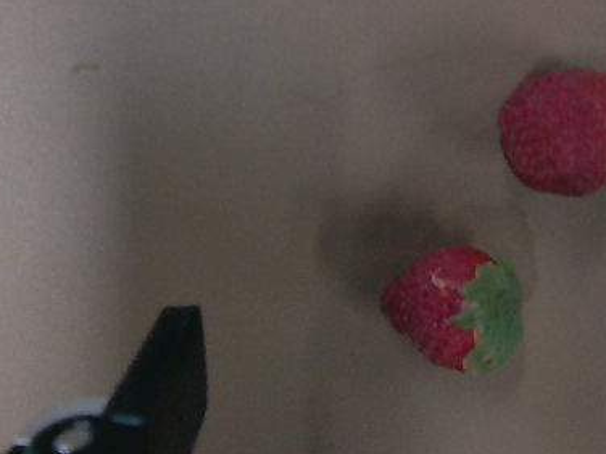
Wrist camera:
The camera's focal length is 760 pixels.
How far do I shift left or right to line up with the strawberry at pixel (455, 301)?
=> 0.7 cm to the right.
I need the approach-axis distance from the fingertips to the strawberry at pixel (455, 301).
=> 1.8 cm.
